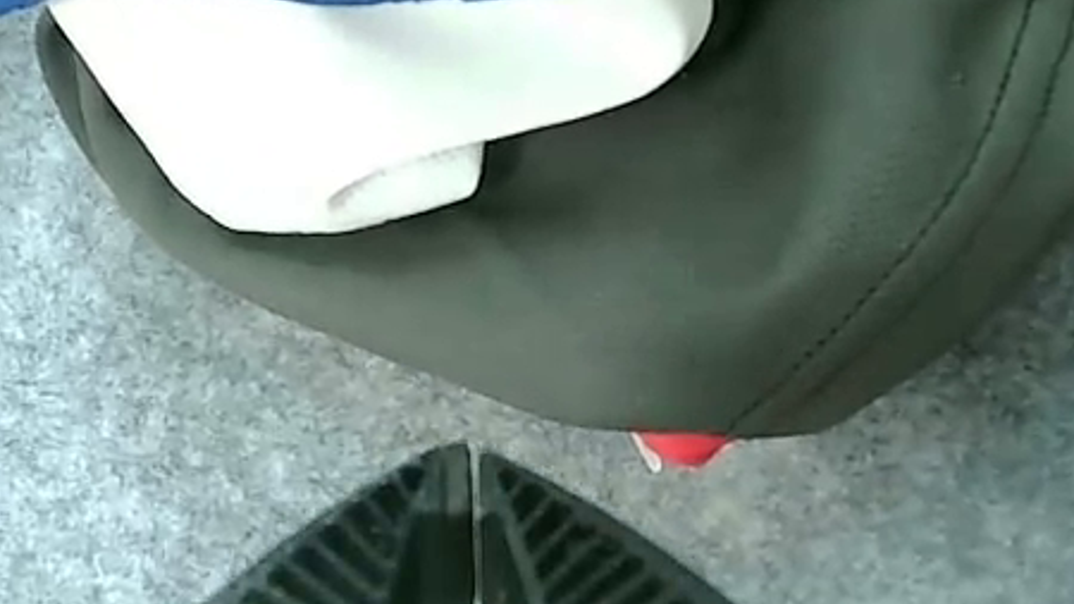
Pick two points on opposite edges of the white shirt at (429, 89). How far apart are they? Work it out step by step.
Physical size ≈ 8.4 cm
Endpoints: (122, 115), (681, 68)
Size in pixels = √((681 - 122)² + (115 - 68)²) = 561 px
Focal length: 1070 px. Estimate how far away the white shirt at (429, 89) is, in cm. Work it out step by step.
Distance = focal length × physical size / size in pixels = 1070 × 8.4 / 561 = 16.0 cm
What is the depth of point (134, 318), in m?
0.233
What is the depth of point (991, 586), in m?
0.179
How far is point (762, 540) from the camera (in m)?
0.192
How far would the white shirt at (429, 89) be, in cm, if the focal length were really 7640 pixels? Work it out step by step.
Distance = focal length × physical size / size in pixels = 7640 × 8.4 / 561 = 114.4 cm
